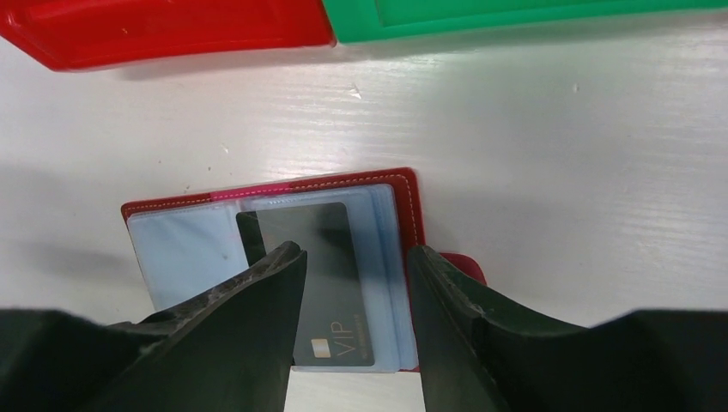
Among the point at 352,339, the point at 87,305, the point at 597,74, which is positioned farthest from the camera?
the point at 87,305

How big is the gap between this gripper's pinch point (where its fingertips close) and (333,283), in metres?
0.036

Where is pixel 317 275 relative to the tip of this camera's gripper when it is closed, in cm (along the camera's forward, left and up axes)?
(2.9, 1.9, -1.6)

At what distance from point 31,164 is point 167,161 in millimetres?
90

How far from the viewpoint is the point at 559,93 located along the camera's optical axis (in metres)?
0.140

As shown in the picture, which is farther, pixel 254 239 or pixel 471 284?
pixel 254 239

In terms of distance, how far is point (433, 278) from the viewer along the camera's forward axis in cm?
10.0

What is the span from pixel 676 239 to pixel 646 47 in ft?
0.249

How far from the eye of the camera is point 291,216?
171 mm

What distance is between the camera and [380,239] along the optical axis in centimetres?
16.6

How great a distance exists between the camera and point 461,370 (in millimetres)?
72

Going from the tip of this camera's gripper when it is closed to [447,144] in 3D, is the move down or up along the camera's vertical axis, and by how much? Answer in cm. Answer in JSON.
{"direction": "up", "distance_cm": 4.3}

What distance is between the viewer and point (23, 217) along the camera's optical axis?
22.1 cm

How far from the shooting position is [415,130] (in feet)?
0.512

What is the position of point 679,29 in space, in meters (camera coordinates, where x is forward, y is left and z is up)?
(0.127, -0.110, 0.060)

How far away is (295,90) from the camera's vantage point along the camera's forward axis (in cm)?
16.2

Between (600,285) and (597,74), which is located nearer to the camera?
(597,74)

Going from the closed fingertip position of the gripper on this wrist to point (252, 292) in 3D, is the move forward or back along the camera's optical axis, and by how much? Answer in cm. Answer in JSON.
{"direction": "back", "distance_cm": 6.0}

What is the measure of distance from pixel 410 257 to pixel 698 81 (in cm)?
11.9

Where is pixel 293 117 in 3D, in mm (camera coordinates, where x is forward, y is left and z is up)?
(166, 30, 39)

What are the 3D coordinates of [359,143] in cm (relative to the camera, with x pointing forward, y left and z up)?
(16.3, 0.1, 2.7)

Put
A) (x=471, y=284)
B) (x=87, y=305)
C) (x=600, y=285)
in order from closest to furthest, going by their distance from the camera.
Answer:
(x=471, y=284), (x=600, y=285), (x=87, y=305)

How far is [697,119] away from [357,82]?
0.127 meters

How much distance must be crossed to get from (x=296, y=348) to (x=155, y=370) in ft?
0.510

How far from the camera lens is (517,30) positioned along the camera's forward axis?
0.137m

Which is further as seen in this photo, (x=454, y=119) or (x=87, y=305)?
(x=87, y=305)

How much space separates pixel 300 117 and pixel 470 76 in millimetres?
74
